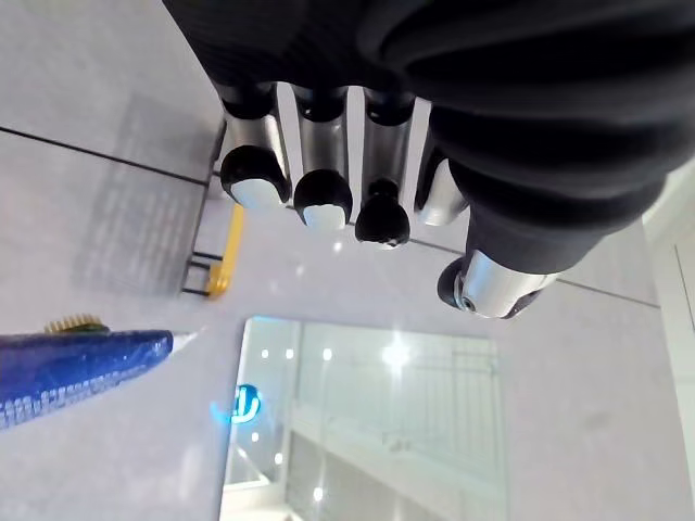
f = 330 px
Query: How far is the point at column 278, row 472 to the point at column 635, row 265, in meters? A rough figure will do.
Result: Best guess: 1.35 meters.
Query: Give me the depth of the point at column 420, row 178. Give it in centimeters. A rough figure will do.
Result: Around 13 centimeters.
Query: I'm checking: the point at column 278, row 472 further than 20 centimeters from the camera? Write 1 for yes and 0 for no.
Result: 1
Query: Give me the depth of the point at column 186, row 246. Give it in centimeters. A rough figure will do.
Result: Roughly 47 centimeters from the viewpoint.
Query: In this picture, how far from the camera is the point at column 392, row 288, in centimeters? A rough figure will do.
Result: 66 centimeters, roughly.
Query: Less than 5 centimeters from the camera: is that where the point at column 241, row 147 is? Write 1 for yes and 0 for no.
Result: 0
